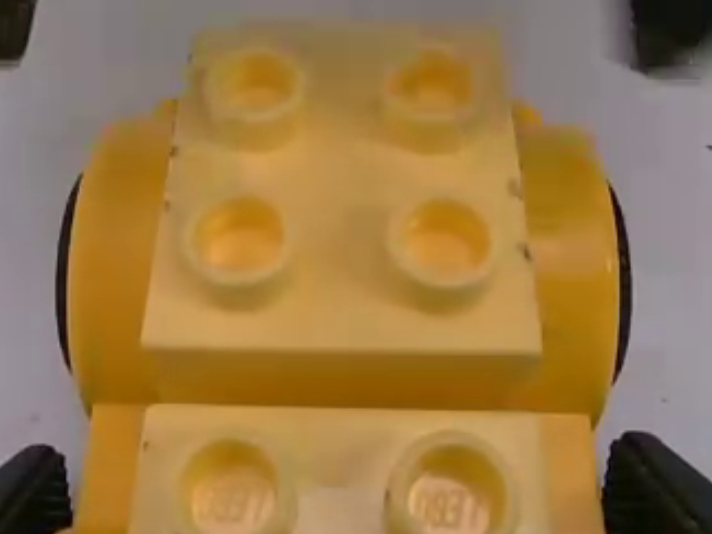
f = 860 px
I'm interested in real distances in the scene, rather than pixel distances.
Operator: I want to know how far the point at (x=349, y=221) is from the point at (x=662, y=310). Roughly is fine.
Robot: 61 millimeters
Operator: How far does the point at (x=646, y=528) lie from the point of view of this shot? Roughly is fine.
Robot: 84 millimeters
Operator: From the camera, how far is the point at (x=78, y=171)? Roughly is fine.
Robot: 128 millimeters
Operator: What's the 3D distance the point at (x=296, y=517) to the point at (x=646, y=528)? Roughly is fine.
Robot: 36 millimeters
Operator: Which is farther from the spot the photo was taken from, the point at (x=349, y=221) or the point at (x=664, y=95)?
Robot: The point at (x=664, y=95)
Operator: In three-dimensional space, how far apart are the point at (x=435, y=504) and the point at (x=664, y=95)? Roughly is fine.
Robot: 92 millimeters
